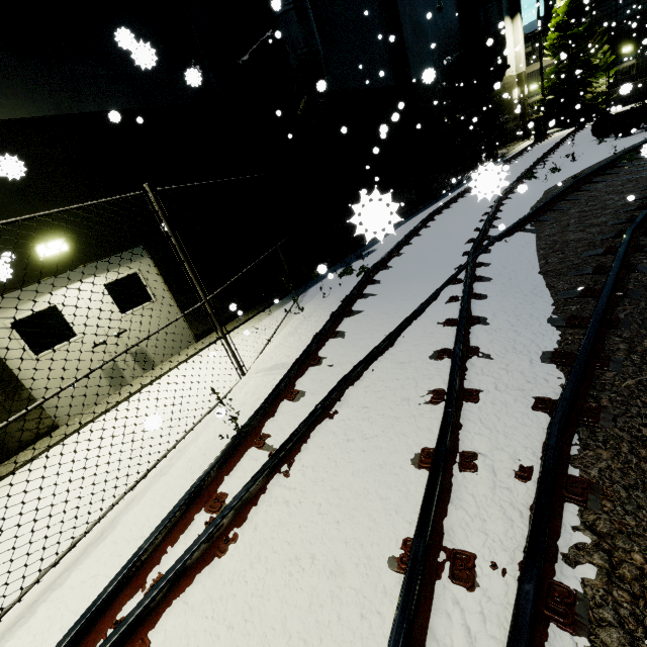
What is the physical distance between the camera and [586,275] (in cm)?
456

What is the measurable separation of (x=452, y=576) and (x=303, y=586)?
95 centimetres

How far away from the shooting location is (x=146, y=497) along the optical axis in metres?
3.49

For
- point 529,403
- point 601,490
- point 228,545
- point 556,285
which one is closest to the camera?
point 601,490

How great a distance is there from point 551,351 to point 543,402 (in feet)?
2.87

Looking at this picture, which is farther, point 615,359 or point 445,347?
point 445,347

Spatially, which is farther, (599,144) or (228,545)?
(599,144)

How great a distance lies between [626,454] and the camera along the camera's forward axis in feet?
7.40

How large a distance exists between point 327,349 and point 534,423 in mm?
2830

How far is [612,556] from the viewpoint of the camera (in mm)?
1795

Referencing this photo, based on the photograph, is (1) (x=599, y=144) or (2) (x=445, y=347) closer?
(2) (x=445, y=347)

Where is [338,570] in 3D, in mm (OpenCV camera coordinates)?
(98, 1659, 2172)

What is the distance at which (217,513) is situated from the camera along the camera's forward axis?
2.88 m

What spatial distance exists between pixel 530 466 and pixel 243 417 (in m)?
3.03

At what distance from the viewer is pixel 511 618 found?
167cm

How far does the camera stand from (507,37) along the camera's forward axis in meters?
24.4

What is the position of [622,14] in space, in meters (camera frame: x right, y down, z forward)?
(22.02, -22.76, 23.84)

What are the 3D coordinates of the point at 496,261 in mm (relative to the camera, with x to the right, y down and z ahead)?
(3103, -1113, 5789)

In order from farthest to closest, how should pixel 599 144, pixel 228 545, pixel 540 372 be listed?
pixel 599 144 > pixel 540 372 > pixel 228 545

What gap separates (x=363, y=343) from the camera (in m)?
4.70

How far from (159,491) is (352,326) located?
3.42m

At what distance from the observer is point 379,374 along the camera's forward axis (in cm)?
390

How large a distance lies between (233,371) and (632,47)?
37559 mm
